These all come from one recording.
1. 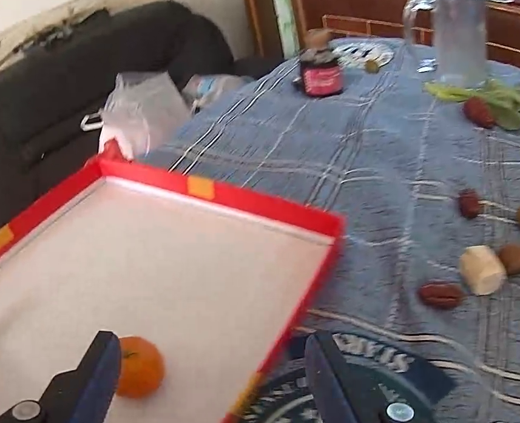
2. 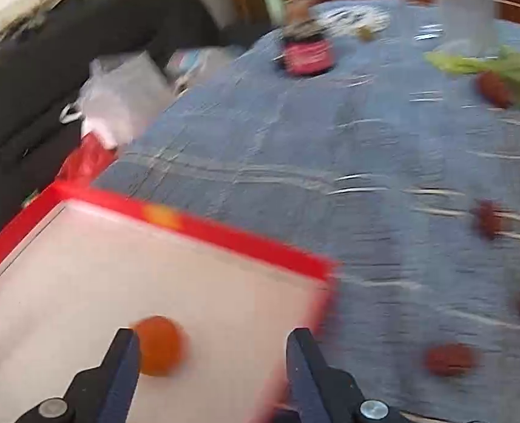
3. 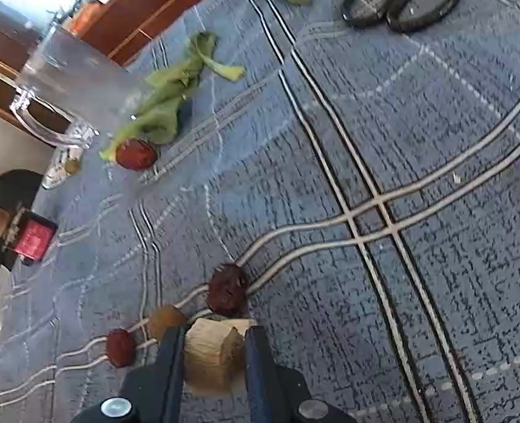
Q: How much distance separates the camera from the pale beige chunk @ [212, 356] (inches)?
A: roughly 4.4 inches
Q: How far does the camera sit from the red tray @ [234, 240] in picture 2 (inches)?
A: roughly 9.0 inches
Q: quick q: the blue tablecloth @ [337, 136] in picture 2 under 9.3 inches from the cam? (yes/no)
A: no
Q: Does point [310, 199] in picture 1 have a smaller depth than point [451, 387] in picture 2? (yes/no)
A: no
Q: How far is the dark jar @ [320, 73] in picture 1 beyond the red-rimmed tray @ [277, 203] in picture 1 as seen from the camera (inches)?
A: roughly 7.6 inches
